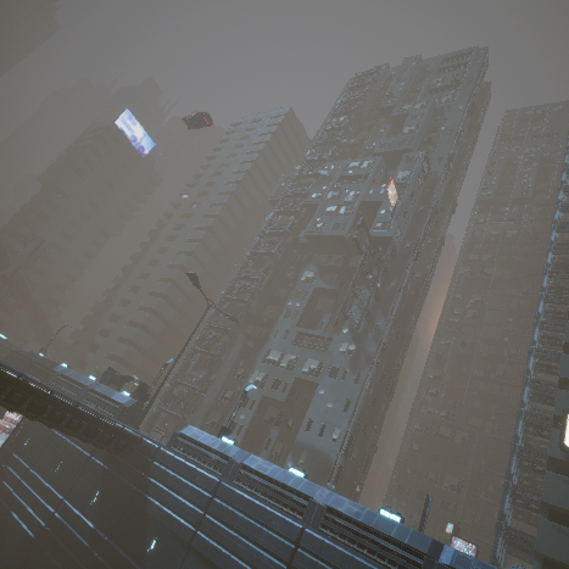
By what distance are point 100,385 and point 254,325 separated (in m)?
21.2

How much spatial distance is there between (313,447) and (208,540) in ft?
56.0

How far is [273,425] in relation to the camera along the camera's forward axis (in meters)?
41.7

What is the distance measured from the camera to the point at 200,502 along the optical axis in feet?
74.2

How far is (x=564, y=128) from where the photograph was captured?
3208 inches

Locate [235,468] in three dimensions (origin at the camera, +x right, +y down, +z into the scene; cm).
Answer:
(-302, 1126, 2348)

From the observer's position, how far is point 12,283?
59.6 meters

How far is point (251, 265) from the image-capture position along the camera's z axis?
57.9 metres

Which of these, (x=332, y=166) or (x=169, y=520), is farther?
(x=332, y=166)

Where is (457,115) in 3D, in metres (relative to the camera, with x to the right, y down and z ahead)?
(25.17, -24.73, 58.37)

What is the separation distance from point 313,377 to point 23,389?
27167 mm

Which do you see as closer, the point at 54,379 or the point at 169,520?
the point at 169,520

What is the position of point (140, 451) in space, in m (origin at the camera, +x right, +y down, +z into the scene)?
(-10.22, 11.81, 27.03)

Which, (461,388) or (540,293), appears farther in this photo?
(461,388)

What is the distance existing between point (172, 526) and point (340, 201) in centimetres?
4219

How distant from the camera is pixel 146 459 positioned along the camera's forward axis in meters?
26.2

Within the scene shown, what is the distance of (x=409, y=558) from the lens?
1741 cm

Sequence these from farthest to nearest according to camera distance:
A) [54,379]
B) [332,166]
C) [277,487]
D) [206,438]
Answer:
[332,166] → [54,379] → [206,438] → [277,487]

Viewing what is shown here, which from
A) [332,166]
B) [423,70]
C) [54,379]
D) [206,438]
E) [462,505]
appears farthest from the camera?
[423,70]

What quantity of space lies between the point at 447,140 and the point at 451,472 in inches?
1771

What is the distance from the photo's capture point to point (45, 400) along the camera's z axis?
22035 millimetres

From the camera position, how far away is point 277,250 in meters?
53.3

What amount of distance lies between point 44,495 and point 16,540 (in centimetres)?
321
